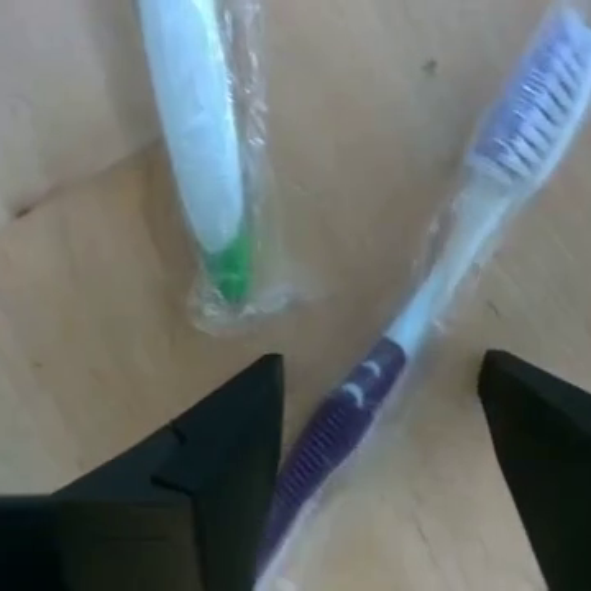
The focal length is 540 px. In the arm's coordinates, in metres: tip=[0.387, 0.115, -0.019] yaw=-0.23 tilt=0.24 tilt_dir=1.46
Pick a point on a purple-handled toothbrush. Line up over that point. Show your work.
Purple-handled toothbrush: pixel (447, 296)
Going straight down, the gripper lands at: (397, 381)
Gap right in the picture ≈ 0.008 m
Gap up in the picture ≈ 0.019 m
Picture right, in the arm's axes = (cos(yaw), sin(yaw)) = (cos(-0.23), sin(-0.23)) = (0.974, -0.228)
Picture up, in the arm's axes = (-sin(yaw), cos(yaw)) = (0.228, 0.974)
Move = gap right · picture right + gap up · picture up = 0.008 · (0.974, -0.228) + 0.019 · (0.228, 0.974) = (0.012, 0.017) m
Target = tip + move = (0.387, 0.115) + (0.012, 0.017) = (0.399, 0.132) m
Length of the move = √(0.012² + 0.017²) = 0.021 m
Lined up to begin with (within 0.02 m)? 0.021 ≥ 0.02, so no
